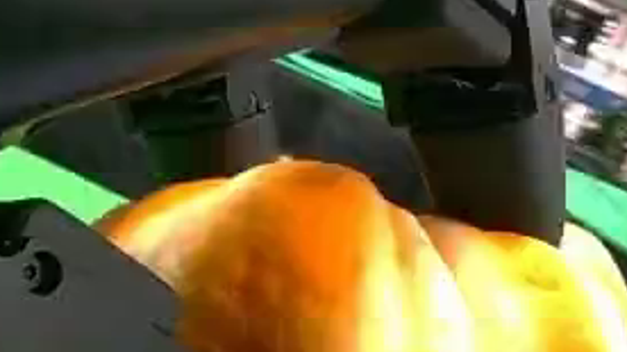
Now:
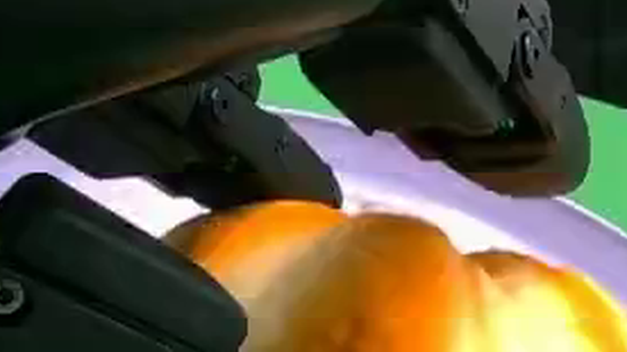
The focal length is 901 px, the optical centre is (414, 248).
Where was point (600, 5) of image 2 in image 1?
out of view
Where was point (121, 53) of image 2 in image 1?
on the gripper
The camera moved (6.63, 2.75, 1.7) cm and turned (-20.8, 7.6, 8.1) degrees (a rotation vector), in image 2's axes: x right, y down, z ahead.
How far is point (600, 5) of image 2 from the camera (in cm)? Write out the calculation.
In image 1: out of view, so can't triangulate
Depth ≈ 88.7 cm
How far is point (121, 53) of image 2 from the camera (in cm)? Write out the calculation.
In image 1: it moves with the camera, so can't triangulate
Depth ≈ 6.6 cm
